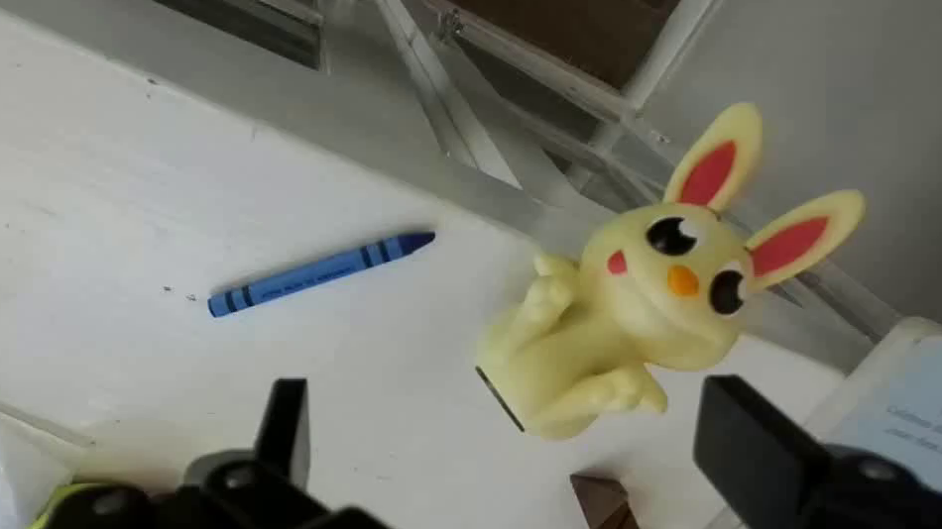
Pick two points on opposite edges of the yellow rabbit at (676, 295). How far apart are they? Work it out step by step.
Real size ≈ 5.8 cm
Edge pixels: (610, 221), (728, 354)
Size in the image = √((728 − 610)² + (354 − 221)²) = 178 px
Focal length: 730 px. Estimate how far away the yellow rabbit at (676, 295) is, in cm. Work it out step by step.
Distance = focal length × real size / size in the image = 730 × 5.8 / 178 = 23.8 cm
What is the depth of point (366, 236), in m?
0.263
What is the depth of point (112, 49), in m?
0.231
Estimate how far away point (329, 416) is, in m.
0.306
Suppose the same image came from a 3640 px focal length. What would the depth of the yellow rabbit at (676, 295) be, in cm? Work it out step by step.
Distance = focal length × real size / size in the image = 3640 × 5.8 / 178 = 118.6 cm
